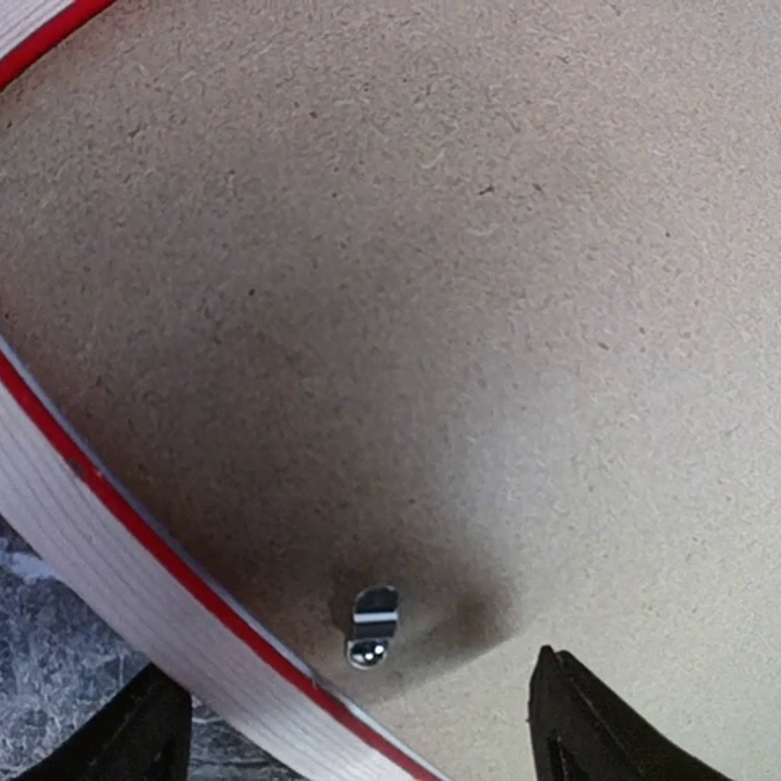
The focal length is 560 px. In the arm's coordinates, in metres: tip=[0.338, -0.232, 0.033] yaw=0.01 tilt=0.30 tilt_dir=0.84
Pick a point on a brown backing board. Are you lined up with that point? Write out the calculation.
Brown backing board: pixel (480, 308)
Spot straight below the gripper: (346, 642)
Offset right in the image: about 0.028 m
Offset up in the image: about 0.066 m
Image right, in the arm's axes = (cos(yaw), sin(yaw)) = (cos(0.01), sin(0.01)) = (1.000, 0.010)
Image up, in the arm's axes = (-sin(yaw), cos(yaw)) = (-0.010, 1.000)
Move = offset right * image right + offset up * image up = 0.028 * (1.000, 0.010) + 0.066 * (-0.010, 1.000) = (0.027, 0.066) m
Goal = tip + move = (0.338, -0.232) + (0.027, 0.066) = (0.365, -0.166) m
Length of the move = sqrt(0.027^2 + 0.066^2) = 0.071 m
Lined up (within 0.02 m)? 0.071 >= 0.02, so no
